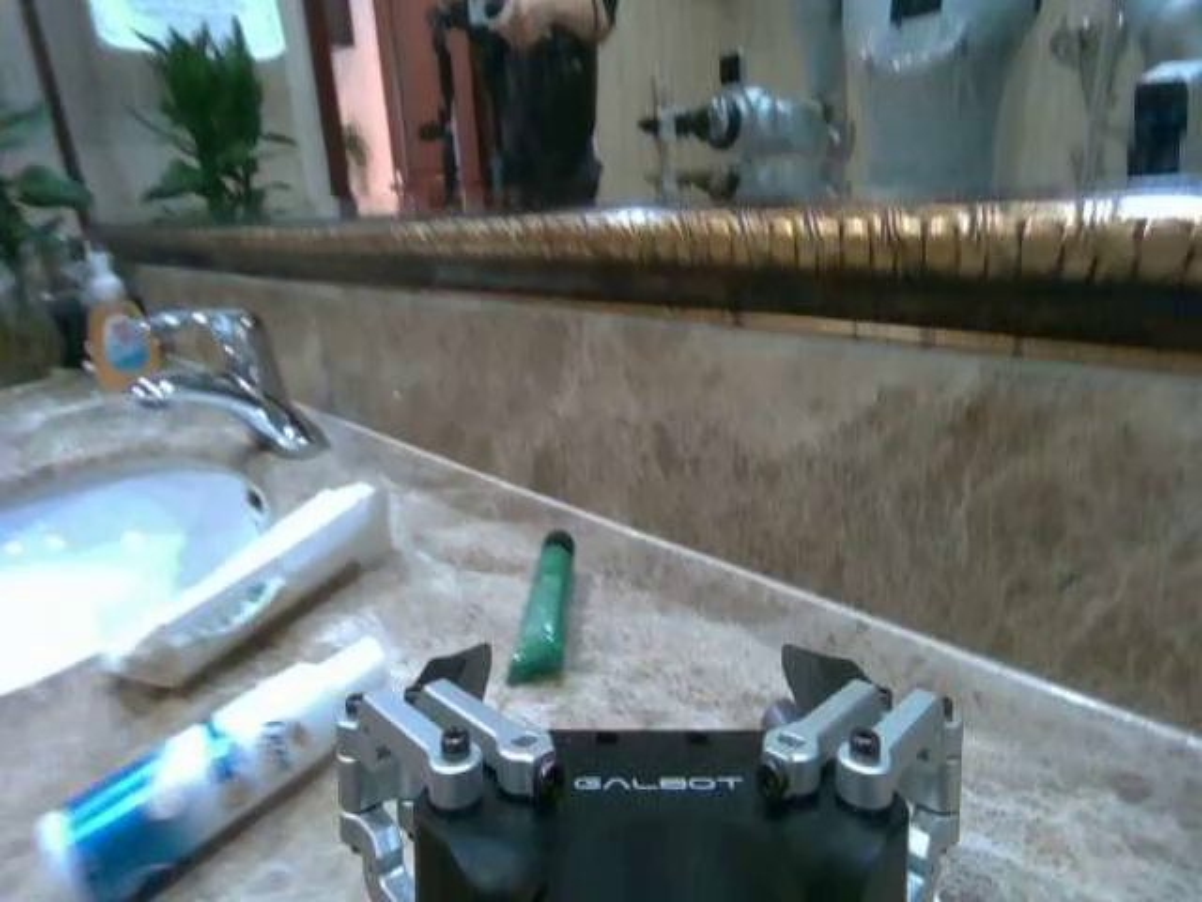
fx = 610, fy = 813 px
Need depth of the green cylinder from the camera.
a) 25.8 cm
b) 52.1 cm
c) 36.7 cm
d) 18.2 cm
c)

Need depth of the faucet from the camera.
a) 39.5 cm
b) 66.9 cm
b)

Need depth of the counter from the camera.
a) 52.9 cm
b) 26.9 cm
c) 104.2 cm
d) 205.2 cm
b)

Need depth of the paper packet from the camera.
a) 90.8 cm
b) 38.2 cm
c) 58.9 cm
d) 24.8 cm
b)

